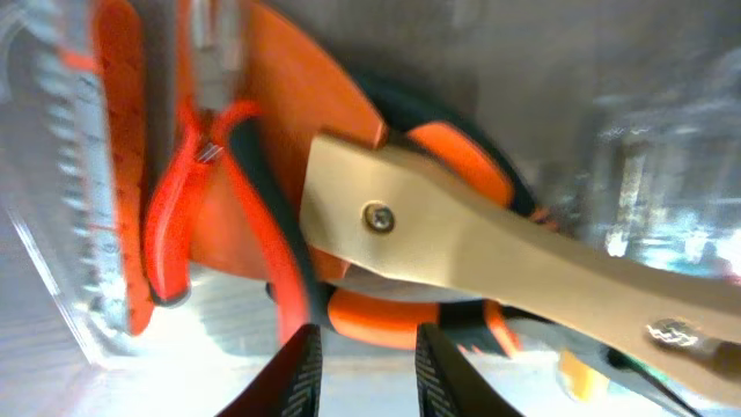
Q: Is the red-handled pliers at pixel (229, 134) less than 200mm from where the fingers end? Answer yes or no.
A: Yes.
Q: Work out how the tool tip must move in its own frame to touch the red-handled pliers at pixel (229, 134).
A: Left 40mm / up 44mm / forward 36mm.
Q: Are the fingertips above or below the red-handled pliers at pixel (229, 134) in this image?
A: Below.
